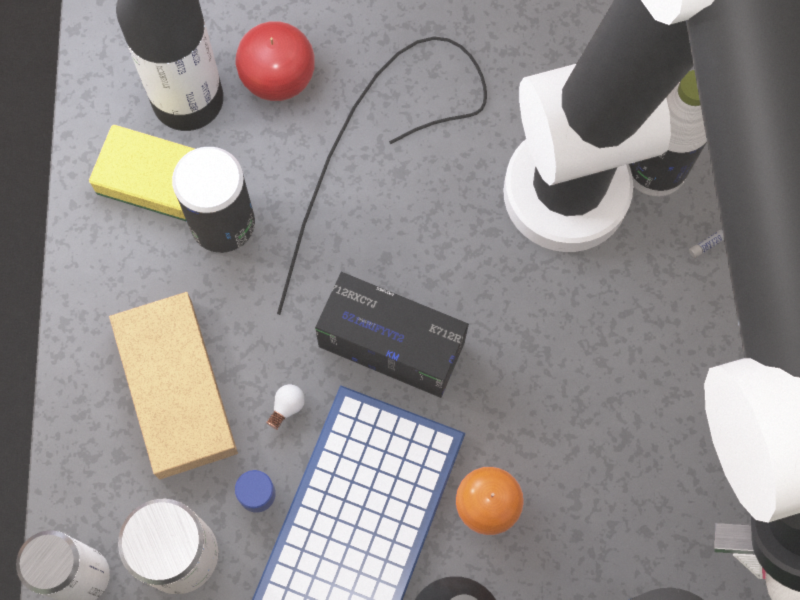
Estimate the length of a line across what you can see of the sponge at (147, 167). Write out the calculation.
Real span ≈ 7.3 cm
Opposite edges: (136, 206), (156, 137)
Apparent span = √((156 − 136)² + (206 − 137)²) = 72 px
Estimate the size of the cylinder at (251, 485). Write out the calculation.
Real span ≈ 4.0 cm
Opposite edges: (245, 472), (264, 510)
Apparent span = √((264 − 245)² + (510 − 472)²) = 42 px
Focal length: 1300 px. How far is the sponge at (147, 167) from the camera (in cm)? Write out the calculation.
Depth = focal length × real span ÷ apparent span = 1300 × 7.3 ÷ 72 = 131.8 cm
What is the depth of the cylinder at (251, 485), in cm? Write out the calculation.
Depth = focal length × real span ÷ apparent span = 1300 × 4.0 ÷ 42 = 123.8 cm
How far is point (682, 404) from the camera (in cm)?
127.0
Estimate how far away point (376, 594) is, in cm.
119.6
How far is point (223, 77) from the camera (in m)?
1.369
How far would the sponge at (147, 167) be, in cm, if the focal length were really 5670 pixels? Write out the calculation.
Depth = focal length × real span ÷ apparent span = 5670 × 7.3 ÷ 72 = 574.9 cm
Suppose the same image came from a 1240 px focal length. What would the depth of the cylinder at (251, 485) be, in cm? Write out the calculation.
Depth = focal length × real span ÷ apparent span = 1240 × 4.0 ÷ 42 = 118.1 cm
